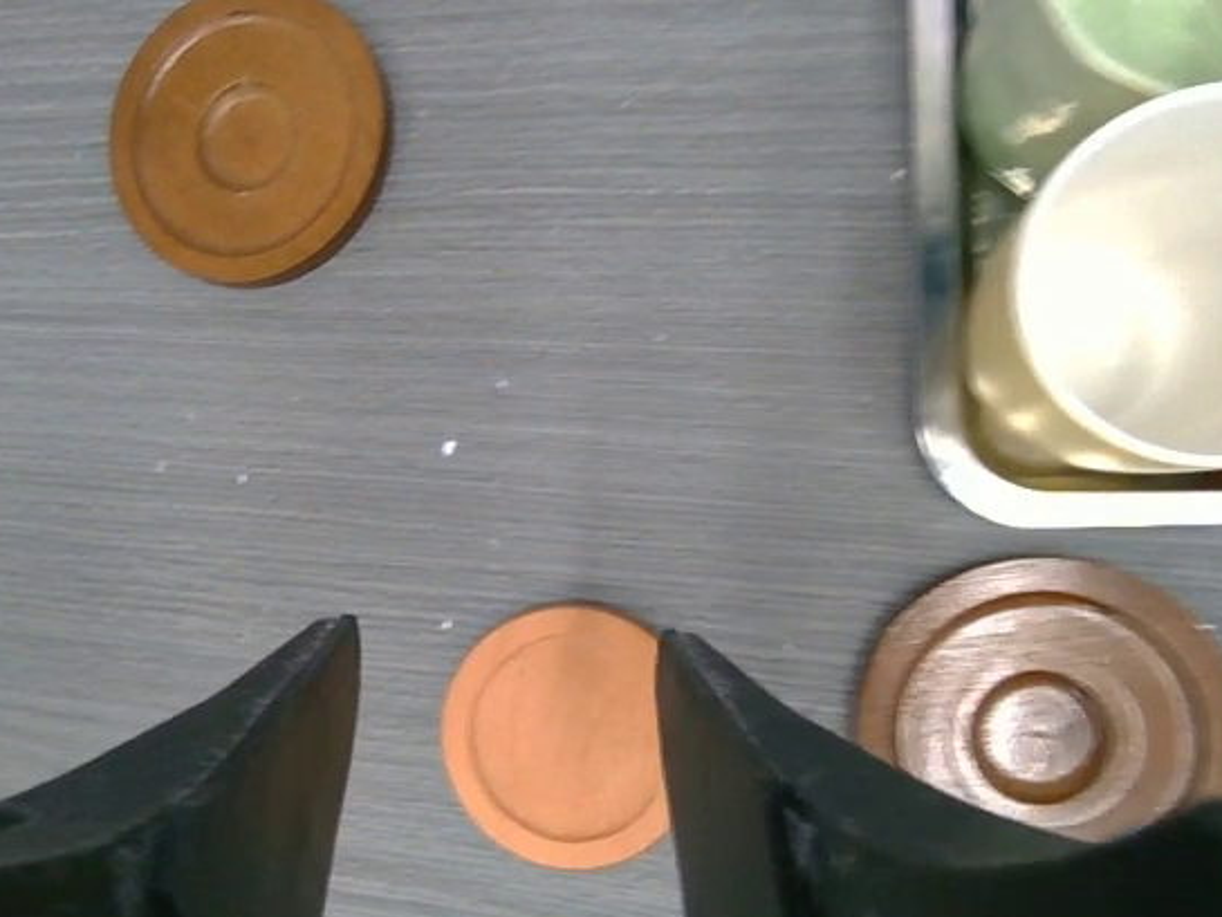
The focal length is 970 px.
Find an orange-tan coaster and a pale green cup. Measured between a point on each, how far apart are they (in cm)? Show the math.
Orange-tan coaster: at (550, 716), depth ≈ 33.1 cm
Pale green cup: at (1063, 57), depth ≈ 22.7 cm
Difference across the image ≈ 21.0 cm
Depth difference = 33.1 − 22.7 = 10.4 cm
Straight-line distance = √(difference across the image² + depth difference²) = √(21.0² + 10.4²) = 23.4 cm
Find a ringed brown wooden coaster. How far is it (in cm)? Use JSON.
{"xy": [1050, 700], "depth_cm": 29.6}
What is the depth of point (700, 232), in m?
0.33
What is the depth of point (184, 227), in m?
0.36
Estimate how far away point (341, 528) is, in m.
0.35
